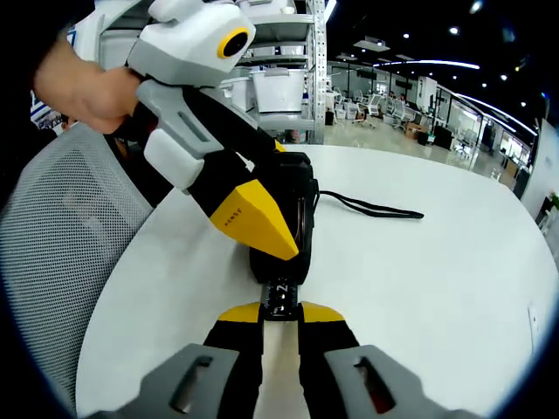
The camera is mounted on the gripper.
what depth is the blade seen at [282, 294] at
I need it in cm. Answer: Roughly 11.6 cm.
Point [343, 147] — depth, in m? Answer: Roughly 0.374 m.
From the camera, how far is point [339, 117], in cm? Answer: Roughly 361.0 cm.
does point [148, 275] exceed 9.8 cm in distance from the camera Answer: Yes.
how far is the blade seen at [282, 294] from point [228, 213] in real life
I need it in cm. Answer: Roughly 6.8 cm.
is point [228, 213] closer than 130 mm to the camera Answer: Yes.
